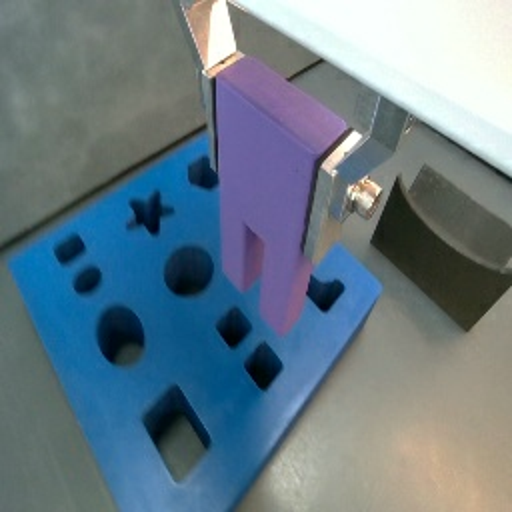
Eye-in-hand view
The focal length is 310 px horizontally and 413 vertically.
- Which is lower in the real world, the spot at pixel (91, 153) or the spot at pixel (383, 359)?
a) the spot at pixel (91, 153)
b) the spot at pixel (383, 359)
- b) the spot at pixel (383, 359)
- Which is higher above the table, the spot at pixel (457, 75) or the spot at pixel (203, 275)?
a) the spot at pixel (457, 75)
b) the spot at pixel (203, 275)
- a) the spot at pixel (457, 75)
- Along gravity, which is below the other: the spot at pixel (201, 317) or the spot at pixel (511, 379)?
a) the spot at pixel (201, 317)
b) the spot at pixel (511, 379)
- b) the spot at pixel (511, 379)
